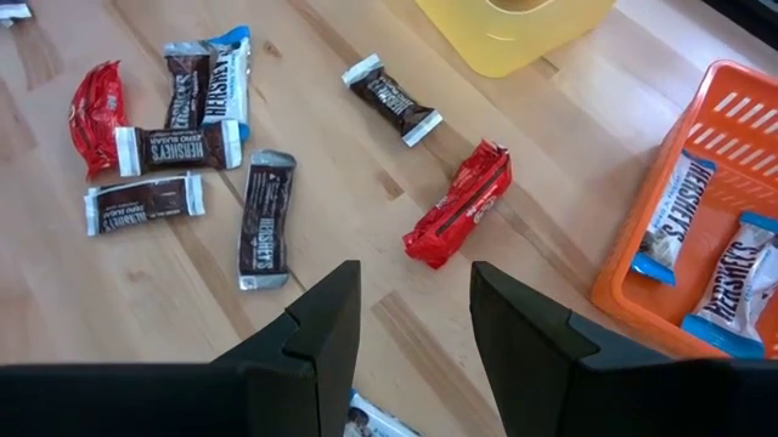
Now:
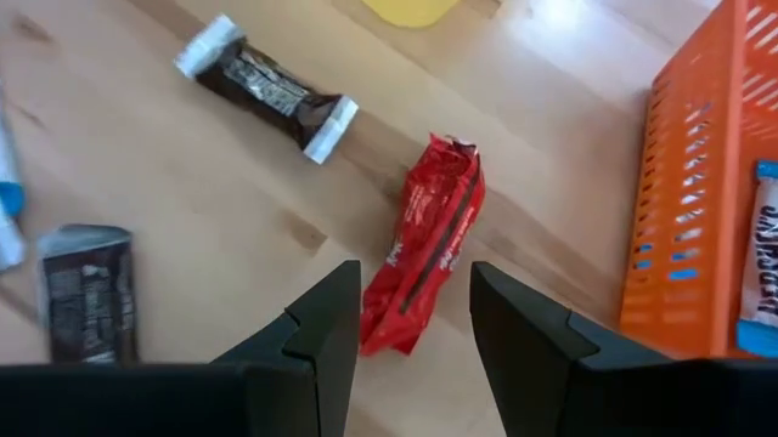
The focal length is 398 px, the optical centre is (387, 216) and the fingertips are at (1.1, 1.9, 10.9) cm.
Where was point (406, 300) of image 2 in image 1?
[440, 228]
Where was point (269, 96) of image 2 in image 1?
[389, 101]
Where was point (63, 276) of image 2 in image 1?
[258, 175]
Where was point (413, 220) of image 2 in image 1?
[457, 185]
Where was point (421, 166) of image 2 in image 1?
[471, 158]
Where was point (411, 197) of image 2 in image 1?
[460, 174]
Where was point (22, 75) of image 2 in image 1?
[261, 72]
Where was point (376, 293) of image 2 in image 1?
[424, 222]
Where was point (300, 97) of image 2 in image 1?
[407, 105]
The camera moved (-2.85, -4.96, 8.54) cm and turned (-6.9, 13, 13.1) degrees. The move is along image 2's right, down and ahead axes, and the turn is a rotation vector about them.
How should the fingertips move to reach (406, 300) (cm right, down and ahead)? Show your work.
In image 1: (440, 228)
Lens distortion: small
Without the rotation = (440, 228) rotated by (6.9, -13, -13.1) degrees = (346, 178)
Disparity in y = 178 - 300 = -122 px
Pixels from centre = 178 - 216 = -38 px
Depth = (focal length × move down - pixels from centre × move ahead) / disparity = (398 × (-4.96) - (-38) × 8.54) / (-122) = (-1974.08 - (-324.52)) / (-122) = -1649.56 / (-122) = 13.5 cm
Right of the camera = (x - centre x) × depth / focal length = (406 - 387) × 13.5 / 398 = 0.6 cm
Down from the camera = (y - centre y) × depth / focal length = (300 - 216) × 13.5 / 398 = 2.8 cm
From the fingertips = (right, down, depth) - fingertips = (0.6, 2.8, 13.5) - (1.1, 1.9, 10.9) = (-0.5, 0.9, 2.6) cm
Is that point where the fingertips would close? no
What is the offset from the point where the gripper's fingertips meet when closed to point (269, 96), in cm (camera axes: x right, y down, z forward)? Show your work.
In image 1: (389, 101)
Lens distortion: small
Without the rotation = (389, 101) rotated by (6.9, -13, -13.1) degrees = (262, 56)
Disparity in y = 56 - 96 = -40 px
Pixels from centre = 56 - 216 = -160 px
Depth = (focal length × move down - pixels from centre × move ahead) / disparity = (398 × (-4.96) - (-160) × 8.54) / (-40) = (-1974.08 - (-1366.4)) / (-40) = -607.68 / (-40) = 15.2 cm
Right of the camera = (x - centre x) × depth / focal length = (269 - 387) × 15.2 / 398 = -4.5 cm
Down from the camera = (y - centre y) × depth / focal length = (96 - 216) × 15.2 / 398 = -4.6 cm
From the fingertips = (right, down, depth) - fingertips = (-4.5, -4.6, 15.2) - (1.1, 1.9, 10.9) = (-5.6, -6.5, 4.3) cm
Is that point where the fingertips would close? no
